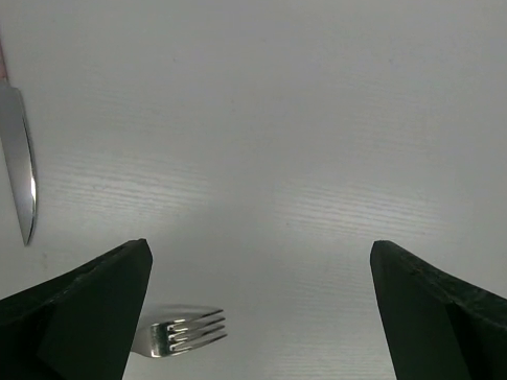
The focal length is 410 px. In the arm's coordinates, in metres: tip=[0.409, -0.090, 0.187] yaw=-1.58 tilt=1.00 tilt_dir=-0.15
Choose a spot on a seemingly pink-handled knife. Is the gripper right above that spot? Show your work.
Seemingly pink-handled knife: pixel (13, 145)
Where the gripper would land: (221, 244)
Gap right in the picture ≈ -0.148 m
Gap up in the picture ≈ 0.070 m
Picture right, in the arm's axes = (cos(yaw), sin(yaw)) = (cos(-1.58), sin(-1.58)) = (-0.009, -1.000)
Picture up, in the arm's axes = (-sin(yaw), cos(yaw)) = (1.000, -0.009)
Move = gap right × picture right + gap up × picture up = -0.148 × (-0.009, -1.000) + 0.070 × (1.000, -0.009) = (0.071, 0.147) m
Goal = tip + move = (0.409, -0.090) + (0.071, 0.147) = (0.480, 0.057) m
Distance to move = √(0.071² + 0.147²) = 0.163 m
Lined up (within 0.02 m)? 0.163 ≥ 0.02, so no
